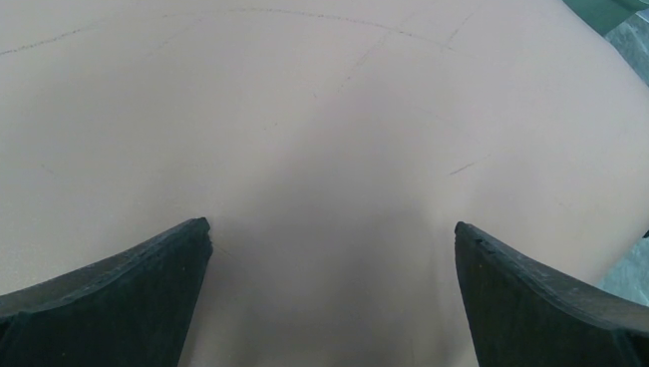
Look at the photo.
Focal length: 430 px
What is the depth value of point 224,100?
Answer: Its depth is about 18.7 cm.
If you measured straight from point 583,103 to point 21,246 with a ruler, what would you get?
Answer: Looks like 25.7 cm.
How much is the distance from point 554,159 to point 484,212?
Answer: Estimated: 5.1 cm.
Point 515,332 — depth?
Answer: I'd estimate 9.4 cm.
